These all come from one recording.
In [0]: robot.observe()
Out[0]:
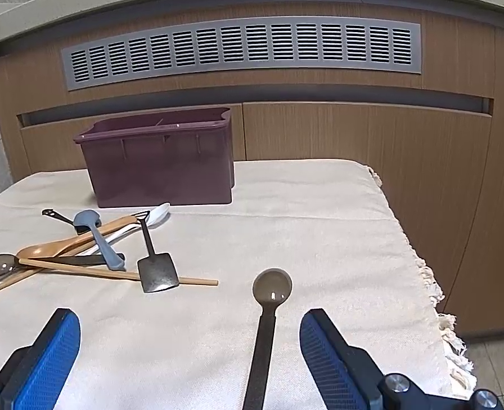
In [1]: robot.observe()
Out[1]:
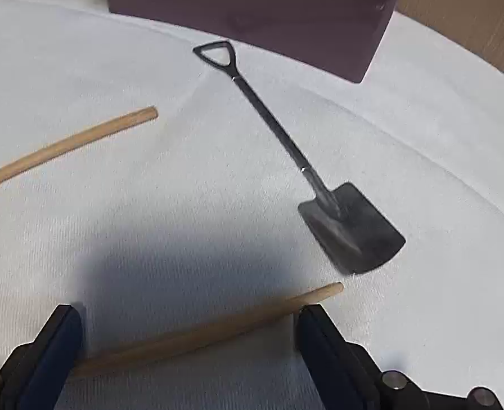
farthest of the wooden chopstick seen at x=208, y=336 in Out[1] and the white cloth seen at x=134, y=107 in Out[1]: the white cloth
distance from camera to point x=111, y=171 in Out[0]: 40.3 cm
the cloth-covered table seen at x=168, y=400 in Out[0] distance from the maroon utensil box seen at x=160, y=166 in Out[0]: 27.7 cm
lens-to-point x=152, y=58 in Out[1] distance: 18.5 cm
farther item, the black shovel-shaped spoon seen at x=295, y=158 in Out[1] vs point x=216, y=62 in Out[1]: point x=216, y=62 in Out[1]
